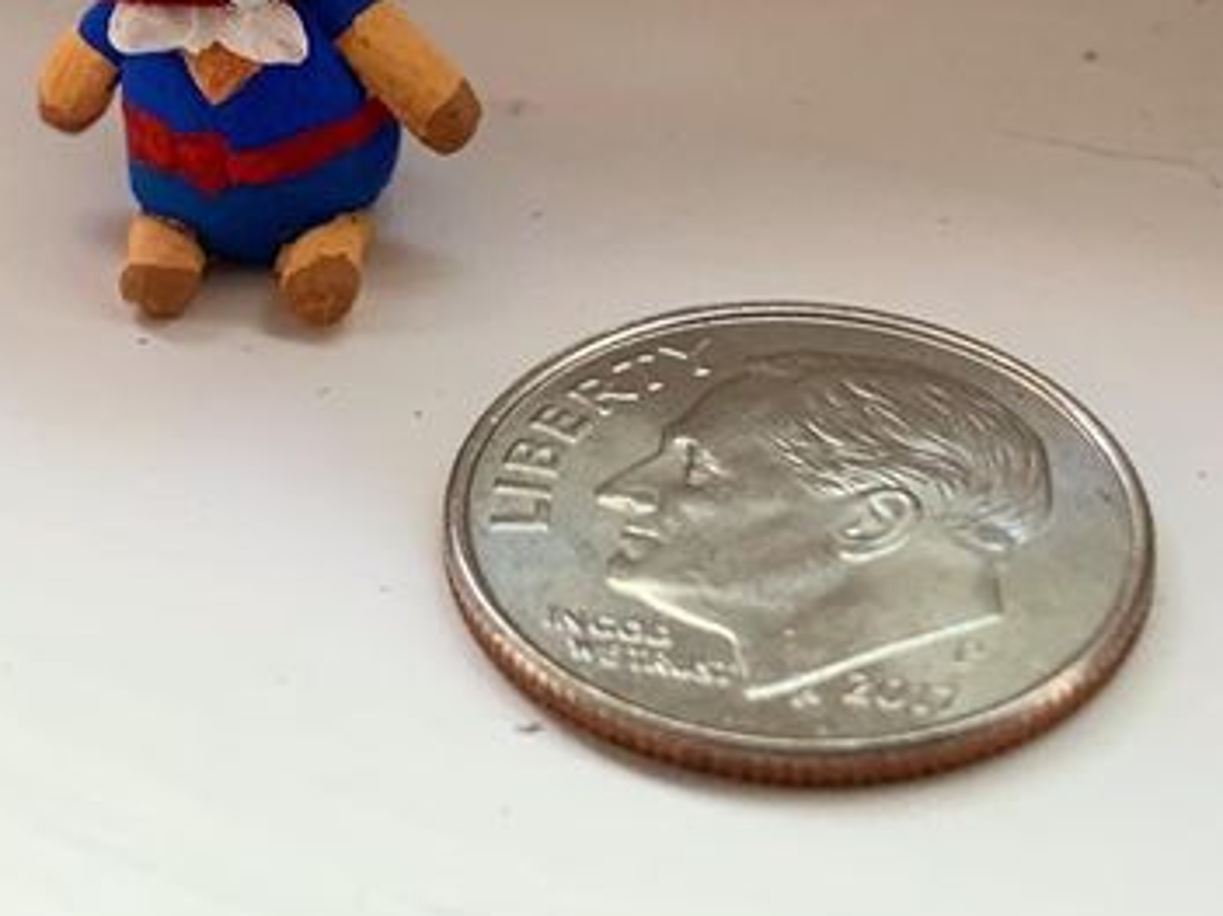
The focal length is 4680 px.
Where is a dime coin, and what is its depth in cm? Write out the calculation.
Location: (796, 545)
Edge pixels: (447, 517), (1144, 565)
Apparent size = sqrt((1144 - 447)^2 + (565 - 517)^2) = 699 px
Actual size: about 1.9 cm
Distance from the camera = focal length * actual size / apparent size = 4680 * 1.9 / 699 = 12.7 cm
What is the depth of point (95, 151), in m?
0.149
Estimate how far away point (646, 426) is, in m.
0.133
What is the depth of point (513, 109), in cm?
15.0
